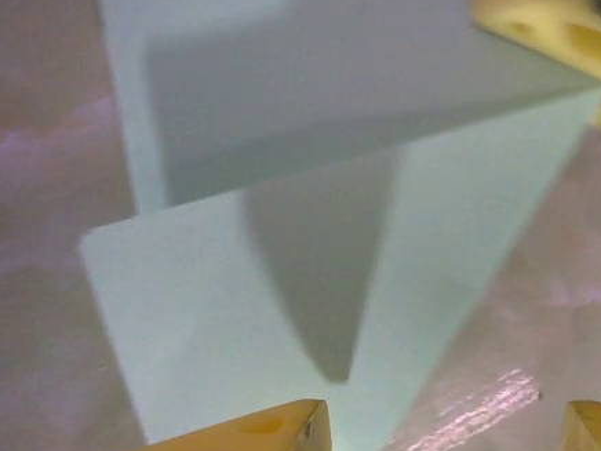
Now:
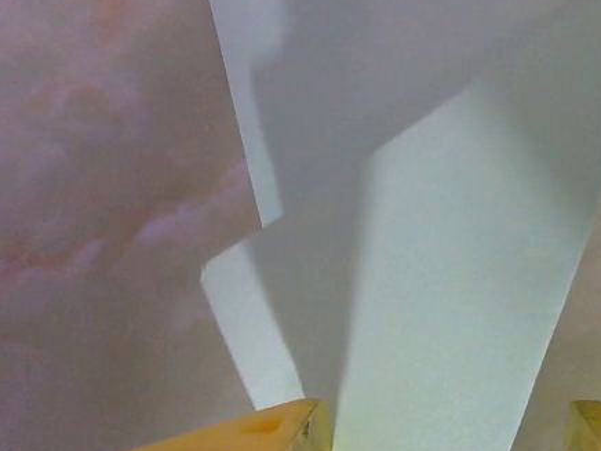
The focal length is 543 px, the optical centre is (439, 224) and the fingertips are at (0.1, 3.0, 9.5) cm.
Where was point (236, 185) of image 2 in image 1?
[86, 126]
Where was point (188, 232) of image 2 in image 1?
[16, 165]
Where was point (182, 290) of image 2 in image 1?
[4, 230]
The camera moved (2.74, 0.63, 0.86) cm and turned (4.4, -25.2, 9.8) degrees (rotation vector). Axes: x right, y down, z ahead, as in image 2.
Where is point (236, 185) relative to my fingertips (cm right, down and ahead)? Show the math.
Same point in image 1: (86, 126)
Lens distortion: small
With the camera's turn undone = (86, 126) rotated by (-4.4, 25.2, -9.8) degrees = (359, 214)
Shift in x = 359 − 236 = 123 px
Pixels from centre = 359 − 439 = -80 px
Depth = (focal length × move right − pixels from centre × move ahead) ÷ shift = (543 × 2.74 − (-80) × 0.86) ÷ 123 = (1487.82 − (-68.8)) ÷ 123 = 1556.62 ÷ 123 = 12.7 cm
Right of the camera = (x − centre x) × depth ÷ focal length = (236 − 439) × 12.7 ÷ 543 = -4.7 cm
Down from the camera = (y − centre y) × depth ÷ focal length = (185 − 224) × 12.7 ÷ 543 = -0.9 cm
Offset = (right, down, depth) − fingertips = (-4.7, -0.9, 12.7) − (0.1, 3.0, 9.5) = (-4.8, -3.9, 3.2) cm
Between the fingers? no
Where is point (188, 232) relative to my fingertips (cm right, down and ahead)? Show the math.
Same point in image 1: (16, 165)
Lens distortion: small
With the camera's turn undone = (16, 165) rotated by (-4.4, 25.2, -9.8) degrees = (316, 255)
Shift in x = 316 − 188 = 128 px
Pixels from centre = 316 − 439 = -123 px
Depth = (focal length × move right − pixels from centre × move ahead) ÷ shift = (543 × 2.74 − (-123) × 0.86) ÷ 128 = (1487.82 − (-105.78)) ÷ 128 = 1593.6 ÷ 128 = 12.4 cm
Right of the camera = (x − centre x) × depth ÷ focal length = (188 − 439) × 12.4 ÷ 543 = -5.7 cm
Down from the camera = (y − centre y) × depth ÷ focal length = (232 − 224) × 12.4 ÷ 543 = 0.2 cm
Offset = (right, down, depth) − fingertips = (-5.7, 0.2, 12.4) − (0.1, 3.0, 9.5) = (-5.8, -2.8, 2.9) cm
Between the fingers? no
